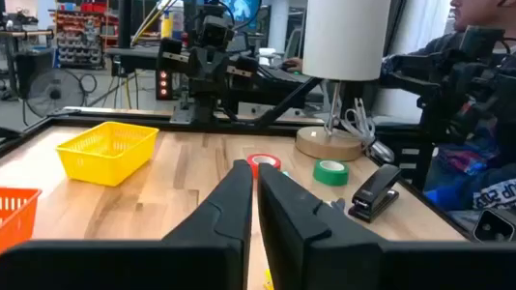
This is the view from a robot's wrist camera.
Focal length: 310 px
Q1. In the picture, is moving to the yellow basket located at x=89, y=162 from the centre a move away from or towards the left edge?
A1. Towards.

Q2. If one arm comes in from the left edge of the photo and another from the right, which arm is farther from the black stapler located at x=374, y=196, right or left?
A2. Left.

